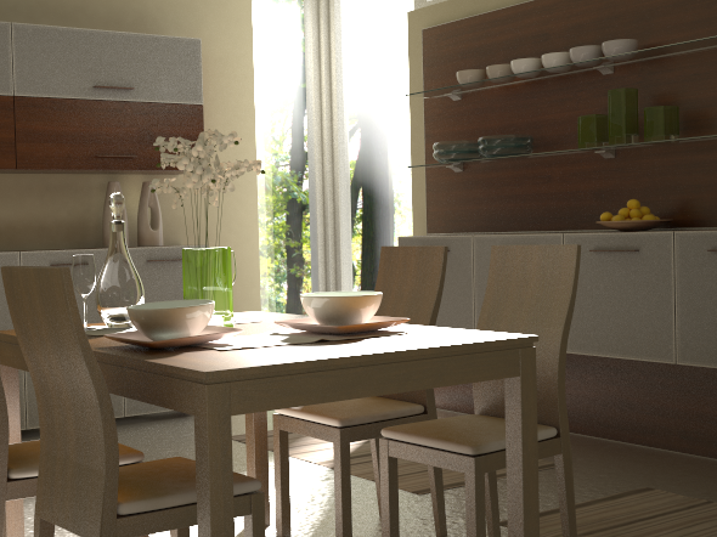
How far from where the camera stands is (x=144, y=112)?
613 cm

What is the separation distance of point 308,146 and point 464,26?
1658mm

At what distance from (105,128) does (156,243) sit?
29.6 inches

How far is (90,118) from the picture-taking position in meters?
5.94

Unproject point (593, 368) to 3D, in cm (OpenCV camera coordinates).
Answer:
(118, 50, 549)

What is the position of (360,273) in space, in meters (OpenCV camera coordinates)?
(0.01, 0.04, 7.27)

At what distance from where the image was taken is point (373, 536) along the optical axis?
3804 mm

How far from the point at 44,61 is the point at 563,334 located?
3.65 meters

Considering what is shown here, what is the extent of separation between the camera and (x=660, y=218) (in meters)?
5.14

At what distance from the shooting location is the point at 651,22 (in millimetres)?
5128

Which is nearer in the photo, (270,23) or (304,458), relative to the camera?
(304,458)

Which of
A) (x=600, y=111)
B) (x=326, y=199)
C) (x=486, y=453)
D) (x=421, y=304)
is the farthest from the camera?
(x=326, y=199)

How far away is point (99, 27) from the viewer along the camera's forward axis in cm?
632

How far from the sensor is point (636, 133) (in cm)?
506

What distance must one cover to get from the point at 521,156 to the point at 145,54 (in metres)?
2.25

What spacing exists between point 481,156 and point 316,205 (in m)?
1.96

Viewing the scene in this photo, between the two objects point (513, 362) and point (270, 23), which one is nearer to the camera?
point (513, 362)

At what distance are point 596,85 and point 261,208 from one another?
2577 millimetres

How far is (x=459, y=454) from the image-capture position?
3.06 metres

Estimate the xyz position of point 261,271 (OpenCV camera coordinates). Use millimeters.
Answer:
(-646, 20, 7170)

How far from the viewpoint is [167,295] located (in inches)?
246

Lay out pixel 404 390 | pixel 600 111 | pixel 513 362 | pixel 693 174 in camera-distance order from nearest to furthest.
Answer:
pixel 404 390
pixel 513 362
pixel 693 174
pixel 600 111
